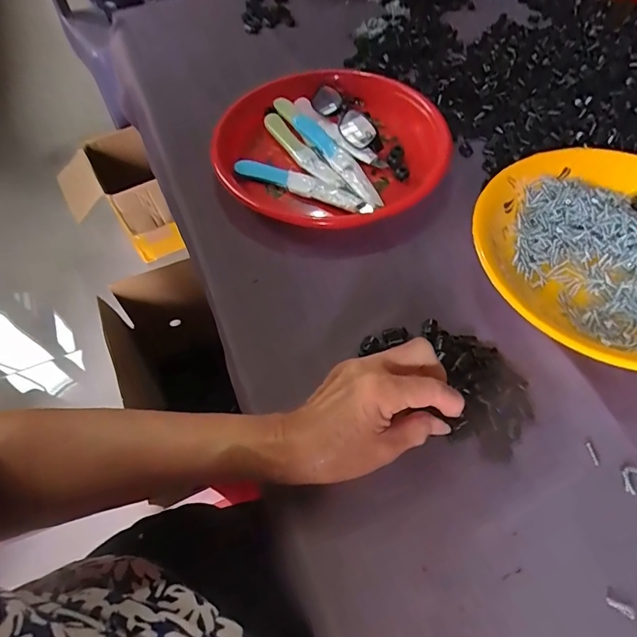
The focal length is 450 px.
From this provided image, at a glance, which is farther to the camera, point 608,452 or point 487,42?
point 487,42

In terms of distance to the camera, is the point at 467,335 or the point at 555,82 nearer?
the point at 467,335

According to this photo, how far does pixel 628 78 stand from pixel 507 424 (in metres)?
0.408

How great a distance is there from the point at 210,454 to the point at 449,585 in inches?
7.01

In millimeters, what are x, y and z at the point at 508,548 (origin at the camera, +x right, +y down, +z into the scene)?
(127, 153, 300)

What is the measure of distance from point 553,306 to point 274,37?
1.997 ft

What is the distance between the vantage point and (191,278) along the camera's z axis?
78.9 cm

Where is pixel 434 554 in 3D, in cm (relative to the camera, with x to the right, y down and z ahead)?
(7.7, 15.8, 30.0)

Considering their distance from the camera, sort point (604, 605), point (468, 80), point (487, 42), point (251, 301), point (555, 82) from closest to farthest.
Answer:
point (604, 605) < point (251, 301) < point (555, 82) < point (468, 80) < point (487, 42)

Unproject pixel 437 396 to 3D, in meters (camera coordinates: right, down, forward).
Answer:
(0.078, 0.052, 0.296)

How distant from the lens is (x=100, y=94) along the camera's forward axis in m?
1.504

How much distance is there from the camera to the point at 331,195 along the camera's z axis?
0.461m

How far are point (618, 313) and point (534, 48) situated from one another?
0.341 m

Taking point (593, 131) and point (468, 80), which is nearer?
point (593, 131)

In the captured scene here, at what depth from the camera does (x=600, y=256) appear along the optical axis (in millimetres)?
409

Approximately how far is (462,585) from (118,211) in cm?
91.3

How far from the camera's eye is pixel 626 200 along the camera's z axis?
43.1cm

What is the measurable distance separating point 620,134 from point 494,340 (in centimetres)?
27.6

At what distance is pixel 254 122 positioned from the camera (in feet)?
1.742

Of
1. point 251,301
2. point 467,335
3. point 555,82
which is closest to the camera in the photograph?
point 467,335

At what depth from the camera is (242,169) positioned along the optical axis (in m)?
0.500

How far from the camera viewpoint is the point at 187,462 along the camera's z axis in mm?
301

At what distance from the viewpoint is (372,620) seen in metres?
0.282
